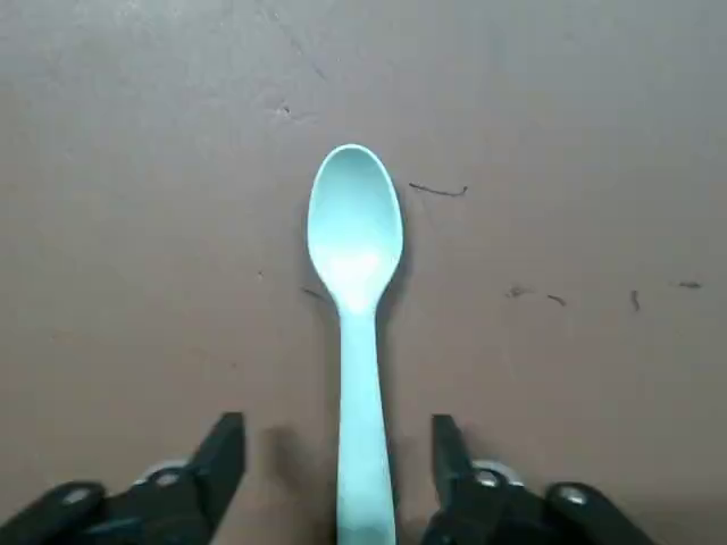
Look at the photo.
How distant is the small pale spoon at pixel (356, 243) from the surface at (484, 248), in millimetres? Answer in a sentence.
In the real scene, the surface at (484, 248) and the small pale spoon at pixel (356, 243) are separated by 47mm, point to point.
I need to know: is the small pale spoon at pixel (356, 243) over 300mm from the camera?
No
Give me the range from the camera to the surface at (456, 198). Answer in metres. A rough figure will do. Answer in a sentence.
The distance from the camera to the surface at (456, 198) is 0.16m.
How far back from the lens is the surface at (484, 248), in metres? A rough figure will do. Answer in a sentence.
The range from the camera to the surface at (484, 248) is 0.16m.
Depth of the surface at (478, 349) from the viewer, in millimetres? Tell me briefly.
The surface at (478, 349) lies at roughly 162mm from the camera.
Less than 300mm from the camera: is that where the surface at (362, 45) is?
Yes
